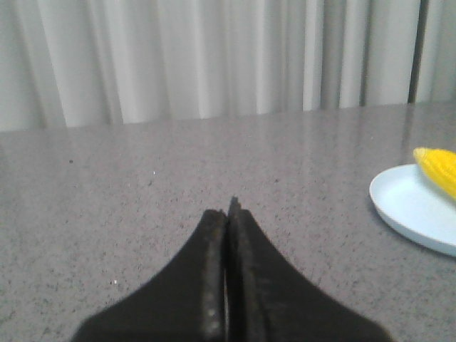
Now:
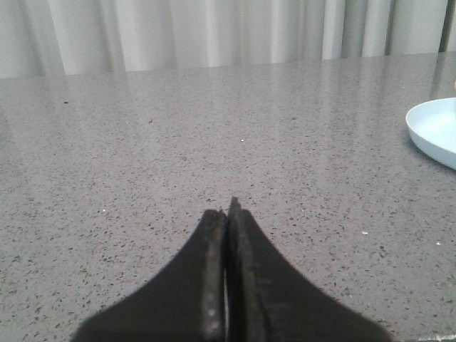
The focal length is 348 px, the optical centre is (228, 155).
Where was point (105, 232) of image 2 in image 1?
hidden
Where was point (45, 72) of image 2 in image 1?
[47, 123]
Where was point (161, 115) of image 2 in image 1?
[158, 176]
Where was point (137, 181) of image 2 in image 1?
[140, 250]
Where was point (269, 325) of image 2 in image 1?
on the gripper
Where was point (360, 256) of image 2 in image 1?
hidden
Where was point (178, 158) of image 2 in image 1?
[175, 225]
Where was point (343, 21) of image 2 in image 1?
[321, 76]
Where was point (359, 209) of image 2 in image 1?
[327, 279]
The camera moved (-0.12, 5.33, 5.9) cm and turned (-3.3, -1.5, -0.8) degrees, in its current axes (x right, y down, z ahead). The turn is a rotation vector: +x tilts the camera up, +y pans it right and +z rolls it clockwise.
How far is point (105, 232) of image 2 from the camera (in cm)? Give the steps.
In image 1: hidden, so can't triangulate
Depth ≈ 24.8 cm
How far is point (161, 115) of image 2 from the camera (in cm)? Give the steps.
In image 1: (158, 176)
Lens distortion: small
With the camera's turn undone = (158, 176) rotated by (3.3, 1.5, 0.8) degrees = (167, 155)
Disparity in y = 155 - 115 = 40 px
Pixels from centre = 155 - 155 = 0 px
Depth = (focal length × move down - pixels from centre × move ahead) / disparity = (348 × 5.33 - 0 × 5.9) / 40 = (1854.84 - 0) / 40 = 1854.84 / 40 = 46.4 cm
